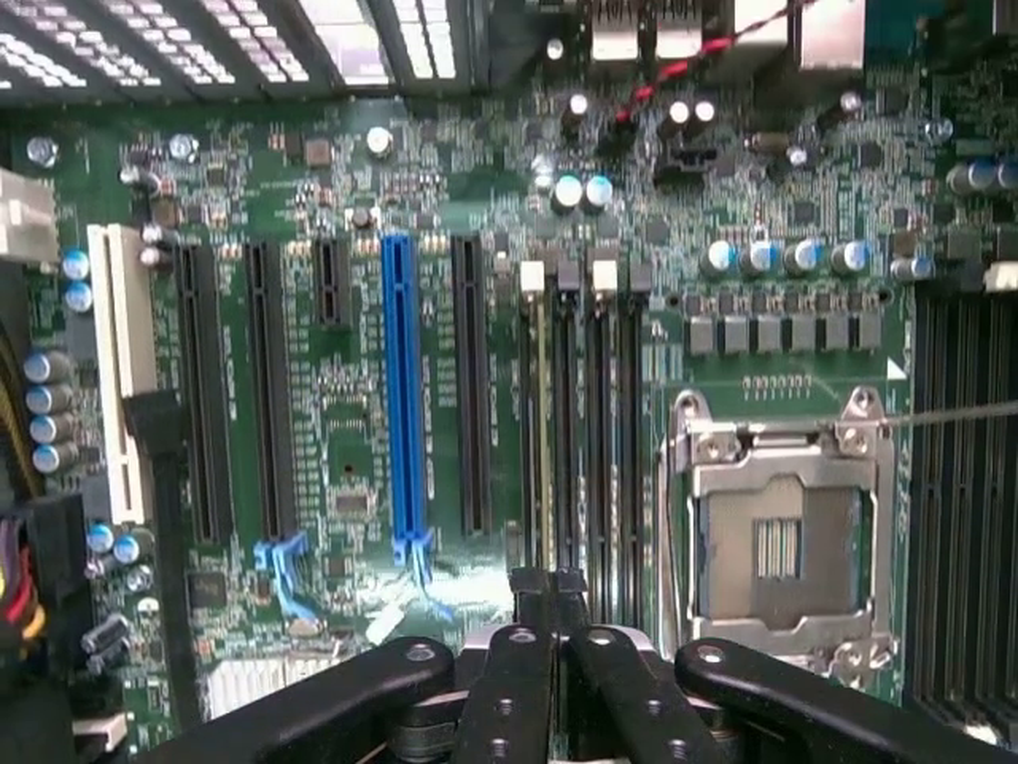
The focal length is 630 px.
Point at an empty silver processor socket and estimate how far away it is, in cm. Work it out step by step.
Location: (780, 543)
Endpoints: (674, 539), (893, 535)
Size in pixels = √((893 − 674)² + (539 − 535)²) = 219 px
True size ≈ 7.2 cm
Depth = focal length × true size ÷ size in pixels = 630 × 7.2 ÷ 219 = 20.7 cm
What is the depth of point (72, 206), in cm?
18.8
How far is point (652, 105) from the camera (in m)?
0.188
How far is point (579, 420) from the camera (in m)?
0.195
